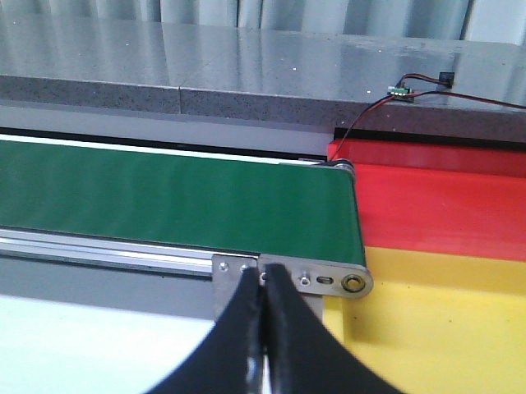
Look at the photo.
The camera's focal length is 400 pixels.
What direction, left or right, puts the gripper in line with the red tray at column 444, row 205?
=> Right
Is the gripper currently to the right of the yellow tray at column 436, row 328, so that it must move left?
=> No
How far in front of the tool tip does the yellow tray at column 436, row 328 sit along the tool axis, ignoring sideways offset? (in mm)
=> About 166 mm
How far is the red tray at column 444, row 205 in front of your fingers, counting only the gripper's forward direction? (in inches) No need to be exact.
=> About 14 in
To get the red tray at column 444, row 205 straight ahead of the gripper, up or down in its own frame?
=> Down
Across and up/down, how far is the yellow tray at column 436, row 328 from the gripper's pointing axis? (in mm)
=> Right 134 mm, then down 147 mm
